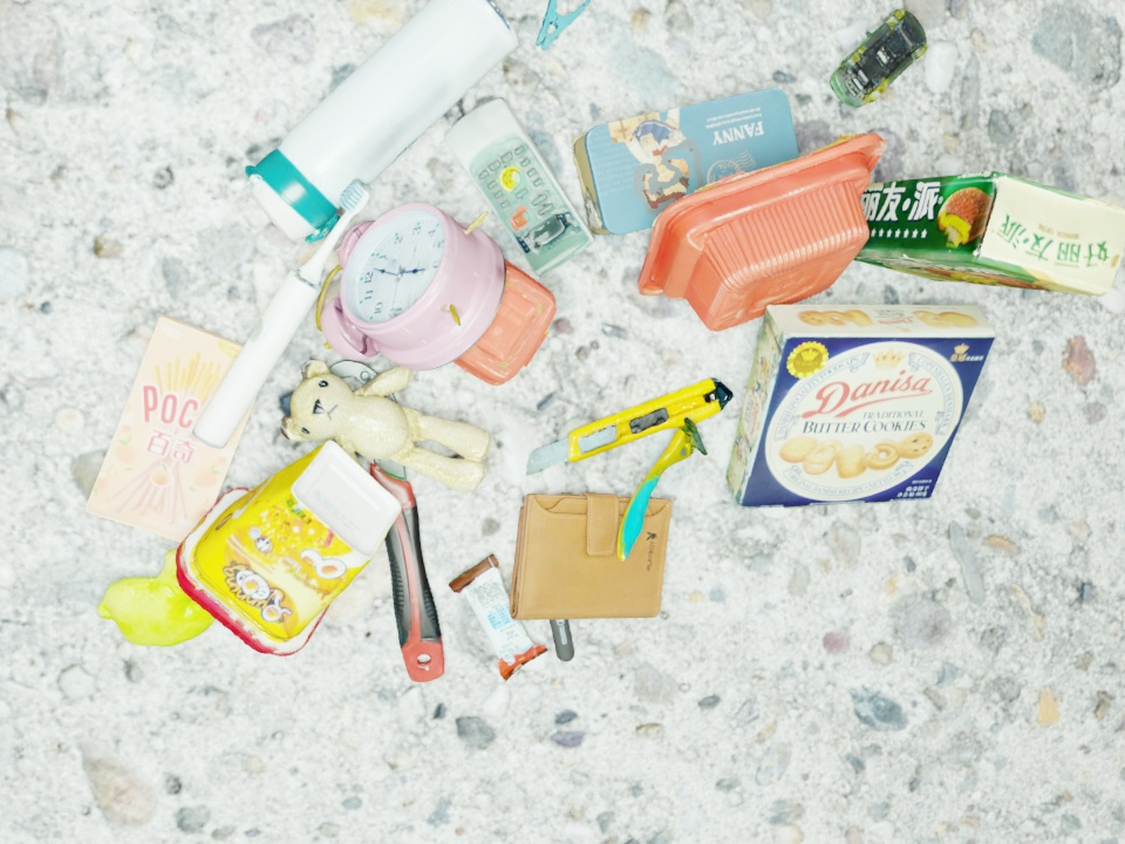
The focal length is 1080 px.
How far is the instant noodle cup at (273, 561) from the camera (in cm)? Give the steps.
Opposite edges: (350, 456), (221, 622)
Real size across the view ~ 15.3 cm
Size in the image = sqrt((350 - 221)**2 + (622 - 456)**2) = 210 px
Distance from the camera = focal length * real size / size in the image = 1080 * 15.3 / 210 = 78.7 cm
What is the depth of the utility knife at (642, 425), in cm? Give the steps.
Opposite edges: (527, 469), (732, 393)
Real size across the view ~ 18.3 cm
Size in the image = sqrt((732 - 527)**2 + (469 - 393)**2) = 219 px
Distance from the camera = focal length * real size / size in the image = 1080 * 18.3 / 219 = 90.2 cm
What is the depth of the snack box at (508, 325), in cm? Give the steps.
Opposite edges: (535, 279), (483, 381)
Real size across the view ~ 8.8 cm
Size in the image = sqrt((535 - 483)**2 + (381 - 279)**2) = 114 px
Distance from the camera = focal length * real size / size in the image = 1080 * 8.8 / 114 = 83.4 cm
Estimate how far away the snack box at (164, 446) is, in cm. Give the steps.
Opposite edges: (212, 333), (137, 528)
Real size across the view ~ 15.7 cm
Size in the image = sqrt((212 - 137)**2 + (528 - 333)**2) = 209 px
Distance from the camera = focal length * real size / size in the image = 1080 * 15.7 / 209 = 81.1 cm
